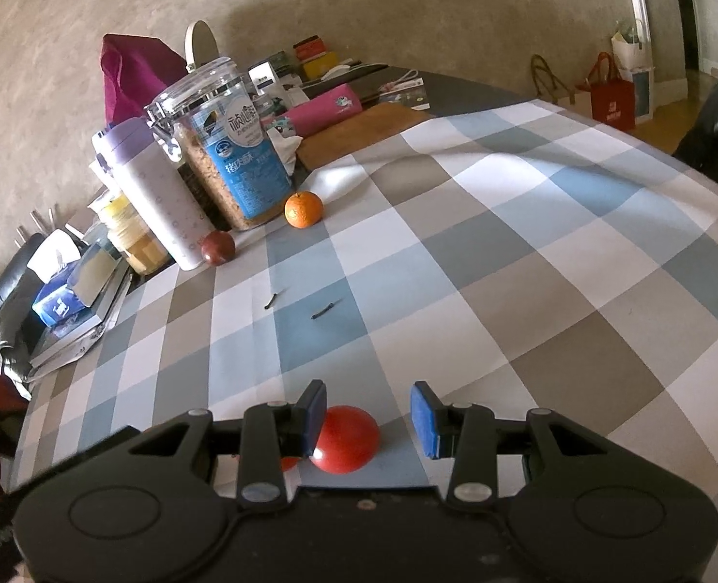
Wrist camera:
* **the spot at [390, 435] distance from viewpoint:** 18 centimeters
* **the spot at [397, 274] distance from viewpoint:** 26 centimeters
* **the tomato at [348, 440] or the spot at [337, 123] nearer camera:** The tomato at [348, 440]
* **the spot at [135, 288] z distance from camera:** 44 centimeters
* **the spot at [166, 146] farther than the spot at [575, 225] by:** 8 centimeters
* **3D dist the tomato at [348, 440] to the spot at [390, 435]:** 3 centimeters
